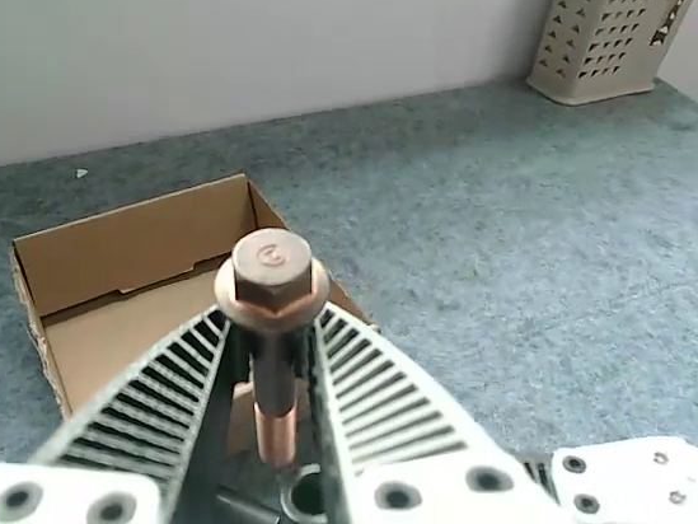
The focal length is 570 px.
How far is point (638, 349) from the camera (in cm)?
36.0
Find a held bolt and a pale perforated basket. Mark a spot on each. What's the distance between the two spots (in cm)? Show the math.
Held bolt: at (272, 277), depth ≈ 11.0 cm
Pale perforated basket: at (619, 20), depth ≈ 57.7 cm
Gap in the image plane ≈ 39.3 cm
Depth gap = 57.7 - 11.0 = 46.7 cm
Distance = √(gap in the image plane² + depth gap²) = √(39.3² + 46.7²) = 61.0 cm
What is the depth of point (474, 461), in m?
0.077
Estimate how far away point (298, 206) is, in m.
0.453
